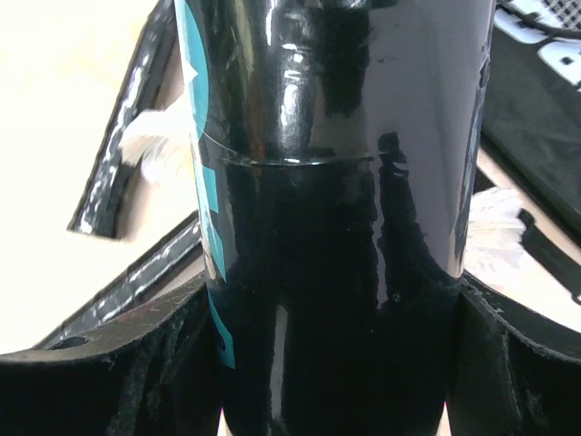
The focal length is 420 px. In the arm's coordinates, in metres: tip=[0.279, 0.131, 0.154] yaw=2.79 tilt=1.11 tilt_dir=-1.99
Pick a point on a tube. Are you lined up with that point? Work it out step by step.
Tube: at (335, 62)
Spot straight below the gripper: (337, 265)
Offset right in the image ≈ -0.012 m
Offset up in the image ≈ 0.022 m
Image right, in the arm's axes = (cos(yaw), sin(yaw)) = (cos(2.79), sin(2.79)) = (-0.939, 0.344)
Image up, in the arm's axes = (-sin(yaw), cos(yaw)) = (-0.344, -0.939)
Move = offset right * image right + offset up * image up = -0.012 * (-0.939, 0.344) + 0.022 * (-0.344, -0.939) = (0.004, -0.025) m
New position = tip + move = (0.279, 0.131) + (0.004, -0.025) = (0.283, 0.106) m
Distance to move = sqrt(0.004^2 + (-0.025)^2) = 0.025 m
Lined up (within 0.02 m)? 0.025 >= 0.02, so no
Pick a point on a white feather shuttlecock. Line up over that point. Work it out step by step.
White feather shuttlecock: at (164, 160)
Spot straight below the gripper: (337, 265)
Offset right in the image ≈ -0.106 m
Offset up in the image ≈ 0.085 m
Image right, in the arm's axes = (cos(yaw), sin(yaw)) = (cos(2.79), sin(2.79)) = (-0.939, 0.344)
Image up, in the arm's axes = (-sin(yaw), cos(yaw)) = (-0.344, -0.939)
Move = offset right * image right + offset up * image up = -0.106 * (-0.939, 0.344) + 0.085 * (-0.344, -0.939) = (0.070, -0.116) m
New position = tip + move = (0.279, 0.131) + (0.070, -0.116) = (0.349, 0.015) m
Distance to move = sqrt(0.070^2 + (-0.116)^2) = 0.135 m
Lined up before moving (within 0.02 m)? 0.135 >= 0.02, so no
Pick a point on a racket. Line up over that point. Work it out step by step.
Racket: at (577, 7)
Spot straight below the gripper: (337, 265)
Offset right in the image ≈ 0.207 m
Offset up in the image ≈ 0.223 m
Image right, in the arm's axes = (cos(yaw), sin(yaw)) = (cos(2.79), sin(2.79)) = (-0.939, 0.344)
Image up, in the arm's axes = (-sin(yaw), cos(yaw)) = (-0.344, -0.939)
Move = offset right * image right + offset up * image up = 0.207 * (-0.939, 0.344) + 0.223 * (-0.344, -0.939) = (-0.271, -0.138) m
New position = tip + move = (0.279, 0.131) + (-0.271, -0.138) = (0.008, -0.007) m
Distance to move = sqrt((-0.271)^2 + (-0.138)^2) = 0.304 m
Lined up before moving (within 0.02 m)? 0.304 >= 0.02, so no
